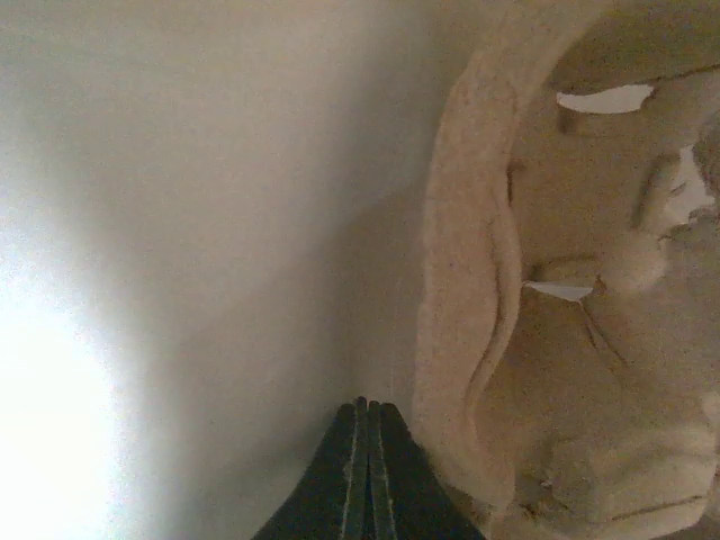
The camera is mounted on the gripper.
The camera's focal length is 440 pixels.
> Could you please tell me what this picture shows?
It shows a close view of a brown, cardboard-like moulded object beside a pale surface, with a dark gripper tip at the bottom.
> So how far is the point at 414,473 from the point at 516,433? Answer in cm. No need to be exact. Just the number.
6
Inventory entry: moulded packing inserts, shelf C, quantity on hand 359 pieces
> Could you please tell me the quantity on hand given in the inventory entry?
359 pieces
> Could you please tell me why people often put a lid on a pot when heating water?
A lid keeps the heat in, so the water boils sooner.
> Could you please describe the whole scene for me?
A brown, moulded object with a rough, cardboard-like texture and a raised rim fills the right side, with a few pale gaps showing through it. To its left is a smooth, pale surface with a bright glare at the lower left. The dark tip of a gripper reaches in from the bottom edge.
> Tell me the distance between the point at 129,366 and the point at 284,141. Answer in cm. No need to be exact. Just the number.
6
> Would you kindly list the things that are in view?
A brown moulded object with a rim, a smooth pale surface and a dark gripper tip.
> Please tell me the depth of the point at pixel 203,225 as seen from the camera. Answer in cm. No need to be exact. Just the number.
10
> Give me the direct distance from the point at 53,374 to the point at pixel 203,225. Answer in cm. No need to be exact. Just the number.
4
